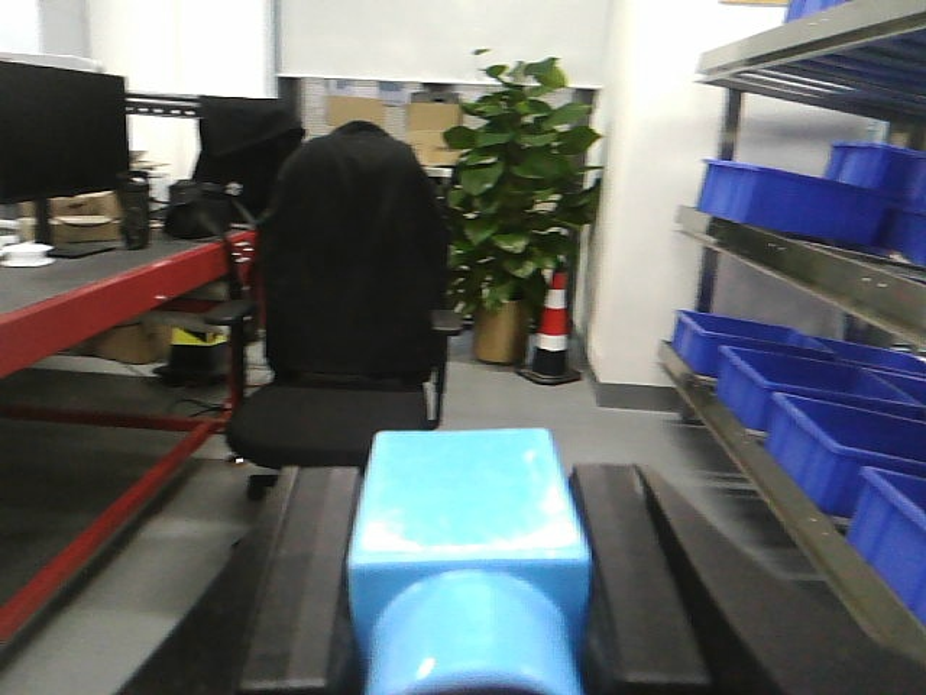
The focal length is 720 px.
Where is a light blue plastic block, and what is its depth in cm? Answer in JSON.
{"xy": [470, 558], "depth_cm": 8.4}
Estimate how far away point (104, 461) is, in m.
2.35
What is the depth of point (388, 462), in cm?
10.4
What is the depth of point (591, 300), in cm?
317.0
